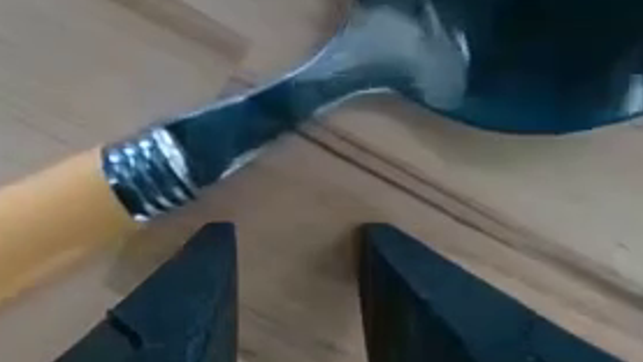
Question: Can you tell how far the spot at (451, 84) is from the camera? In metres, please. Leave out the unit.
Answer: 0.098

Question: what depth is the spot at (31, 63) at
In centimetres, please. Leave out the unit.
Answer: 10.0

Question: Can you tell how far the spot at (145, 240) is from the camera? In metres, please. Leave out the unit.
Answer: 0.111

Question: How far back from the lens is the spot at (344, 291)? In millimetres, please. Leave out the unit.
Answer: 116

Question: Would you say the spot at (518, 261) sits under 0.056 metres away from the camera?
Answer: nope

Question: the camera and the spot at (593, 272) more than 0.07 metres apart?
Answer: yep

